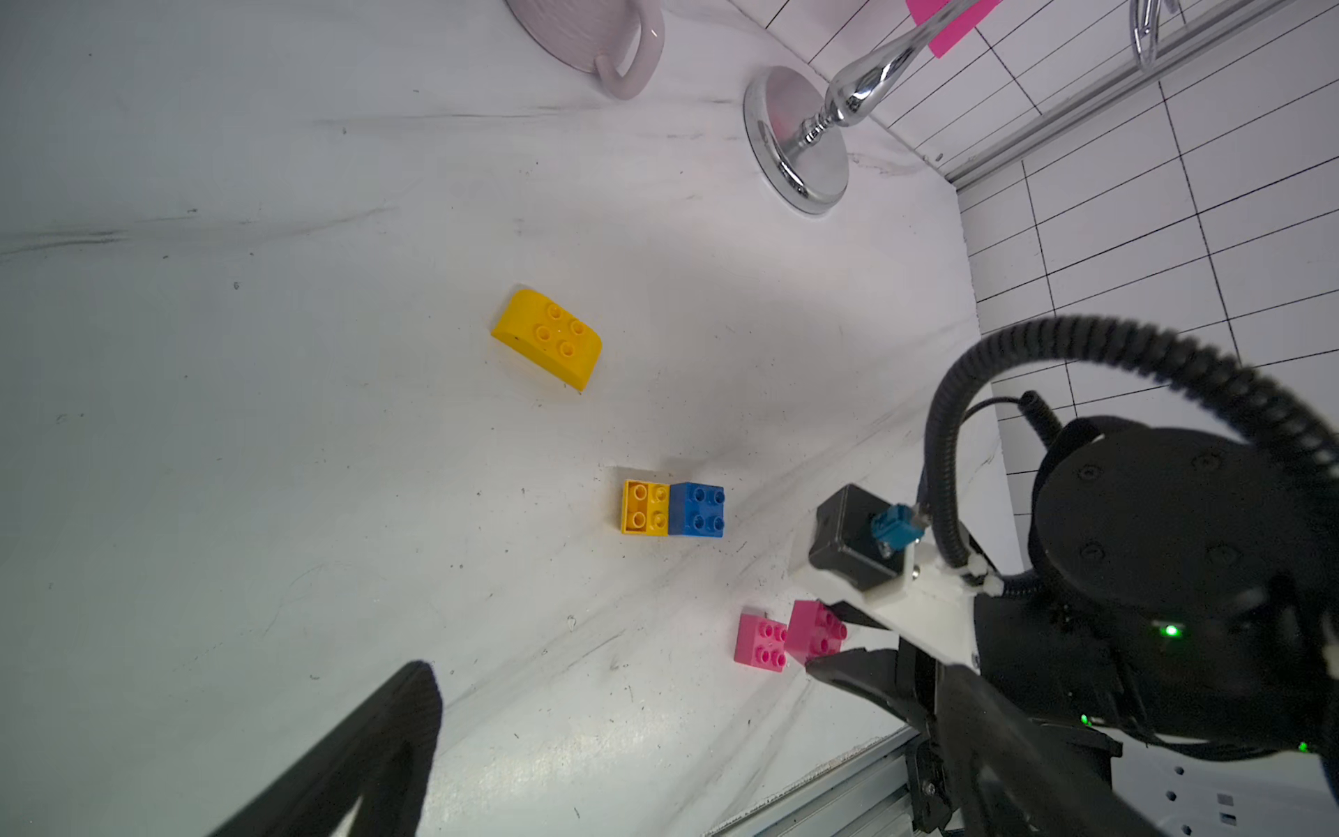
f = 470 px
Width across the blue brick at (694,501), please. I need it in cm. 3.7 cm.
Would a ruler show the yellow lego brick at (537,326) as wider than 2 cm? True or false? True.
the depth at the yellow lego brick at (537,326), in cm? 27.8 cm.
